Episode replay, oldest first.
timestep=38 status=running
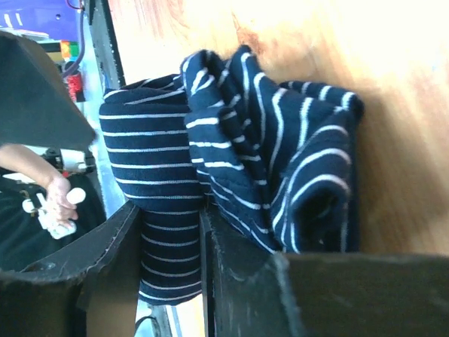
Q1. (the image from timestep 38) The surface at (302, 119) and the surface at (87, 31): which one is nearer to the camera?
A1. the surface at (302, 119)

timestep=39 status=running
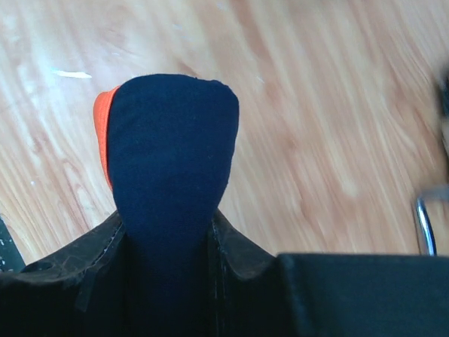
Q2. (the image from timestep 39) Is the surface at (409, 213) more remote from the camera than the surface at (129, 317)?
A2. yes

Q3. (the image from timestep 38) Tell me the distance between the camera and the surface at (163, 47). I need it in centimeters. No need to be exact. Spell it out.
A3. eighteen centimetres

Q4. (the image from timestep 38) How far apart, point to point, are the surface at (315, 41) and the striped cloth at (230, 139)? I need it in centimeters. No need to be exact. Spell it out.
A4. three centimetres

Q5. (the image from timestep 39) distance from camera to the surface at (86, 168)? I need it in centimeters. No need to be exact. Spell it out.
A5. twenty-seven centimetres

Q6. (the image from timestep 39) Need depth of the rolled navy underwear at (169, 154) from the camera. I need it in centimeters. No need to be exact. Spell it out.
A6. ten centimetres

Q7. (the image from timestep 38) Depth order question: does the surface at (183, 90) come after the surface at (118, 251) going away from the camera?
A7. yes

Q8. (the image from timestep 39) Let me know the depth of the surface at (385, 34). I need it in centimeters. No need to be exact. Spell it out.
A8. twenty-nine centimetres

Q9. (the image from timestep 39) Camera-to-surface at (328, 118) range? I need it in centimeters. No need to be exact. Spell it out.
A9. twenty-nine centimetres

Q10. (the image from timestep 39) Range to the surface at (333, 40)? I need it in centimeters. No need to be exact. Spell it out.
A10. twenty-nine centimetres

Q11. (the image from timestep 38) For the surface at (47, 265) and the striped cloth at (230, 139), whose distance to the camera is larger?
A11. the striped cloth at (230, 139)

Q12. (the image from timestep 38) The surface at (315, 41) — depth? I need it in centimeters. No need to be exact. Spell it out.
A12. eight centimetres

